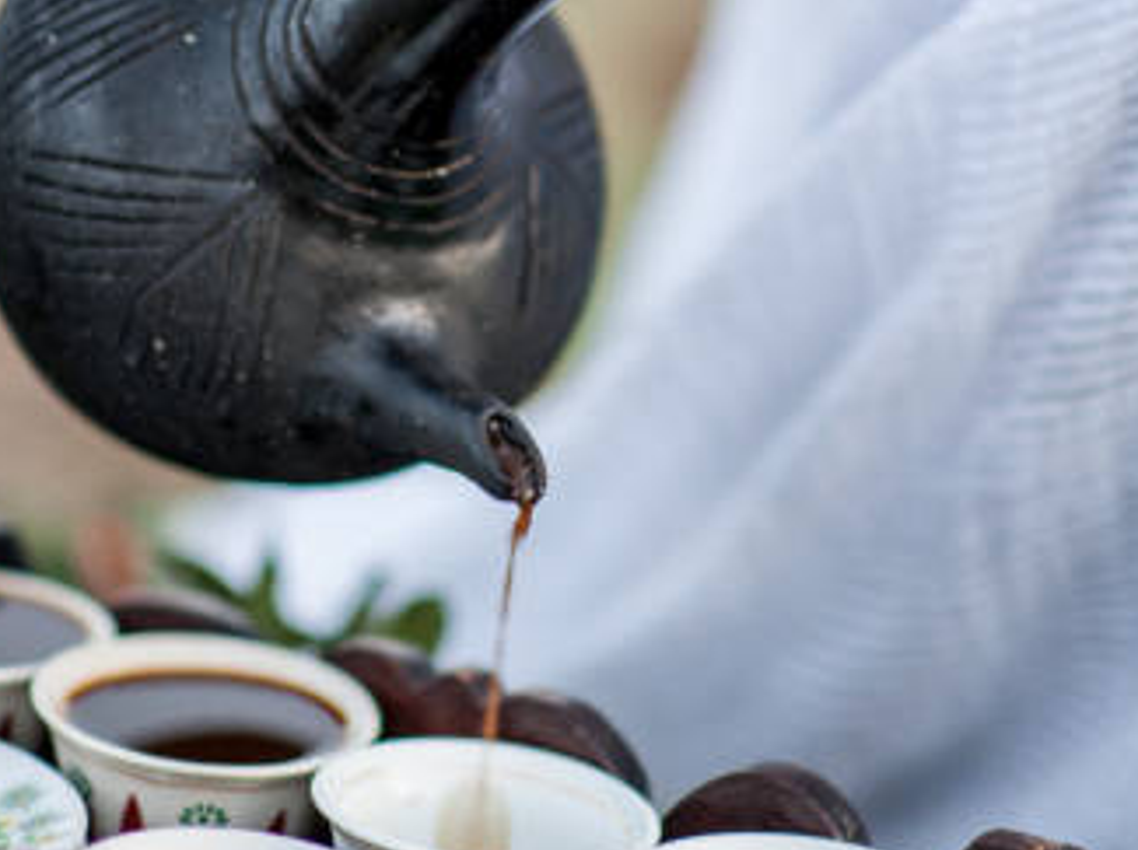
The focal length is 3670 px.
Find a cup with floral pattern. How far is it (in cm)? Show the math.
Pixel: (190, 736)
Edge pixels: (43, 722), (376, 732)
Span in pixels = √((376 - 43)² + (732 - 722)²) = 333 px
Real span ≈ 7.2 cm
Depth = focal length × real span / span in pixels = 3670 × 7.2 / 333 = 79.4 cm
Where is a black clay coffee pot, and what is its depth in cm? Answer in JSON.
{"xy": [327, 120], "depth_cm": 74.7}
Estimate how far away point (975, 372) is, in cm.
90.0
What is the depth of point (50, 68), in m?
0.79
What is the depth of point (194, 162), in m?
0.76
